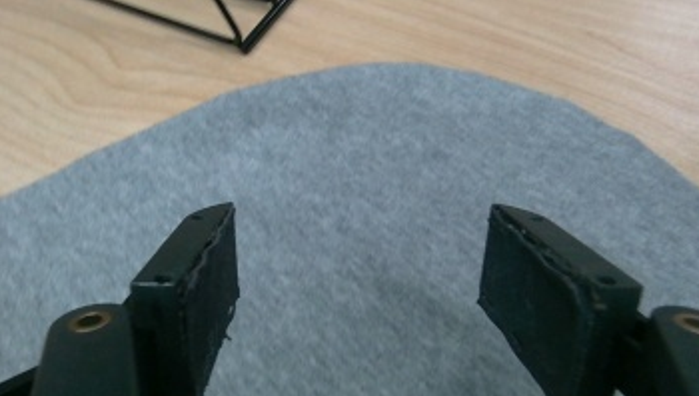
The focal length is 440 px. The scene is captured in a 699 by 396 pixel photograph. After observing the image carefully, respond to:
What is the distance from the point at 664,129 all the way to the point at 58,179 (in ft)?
0.77

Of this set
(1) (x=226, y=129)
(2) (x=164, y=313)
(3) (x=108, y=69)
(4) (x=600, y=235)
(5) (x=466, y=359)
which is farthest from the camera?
(3) (x=108, y=69)

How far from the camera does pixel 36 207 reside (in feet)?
0.49

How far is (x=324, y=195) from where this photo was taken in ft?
0.51

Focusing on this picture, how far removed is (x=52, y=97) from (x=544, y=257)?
0.667 feet

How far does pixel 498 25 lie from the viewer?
0.21 m

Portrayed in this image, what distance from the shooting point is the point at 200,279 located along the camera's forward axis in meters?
0.07

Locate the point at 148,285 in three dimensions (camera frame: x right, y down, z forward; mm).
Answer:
(-31, 13, 64)

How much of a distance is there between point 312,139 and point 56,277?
0.10 m

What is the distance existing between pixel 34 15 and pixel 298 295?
0.20 metres

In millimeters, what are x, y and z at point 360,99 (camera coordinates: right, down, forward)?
(4, -40, 178)

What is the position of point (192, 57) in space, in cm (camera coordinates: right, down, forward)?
(-7.2, -6.5, 19.7)

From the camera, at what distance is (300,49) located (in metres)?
0.20

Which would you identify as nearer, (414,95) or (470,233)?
(470,233)

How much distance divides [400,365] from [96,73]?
17.9 centimetres

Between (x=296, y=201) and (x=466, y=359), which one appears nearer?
(x=466, y=359)

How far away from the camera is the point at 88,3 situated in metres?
0.22

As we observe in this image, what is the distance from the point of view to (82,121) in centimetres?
17.7

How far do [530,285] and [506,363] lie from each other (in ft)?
0.19

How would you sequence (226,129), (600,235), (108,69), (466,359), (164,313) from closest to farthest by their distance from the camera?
(164,313) → (466,359) → (600,235) → (226,129) → (108,69)

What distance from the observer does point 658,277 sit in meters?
0.14

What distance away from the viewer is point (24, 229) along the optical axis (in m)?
0.14
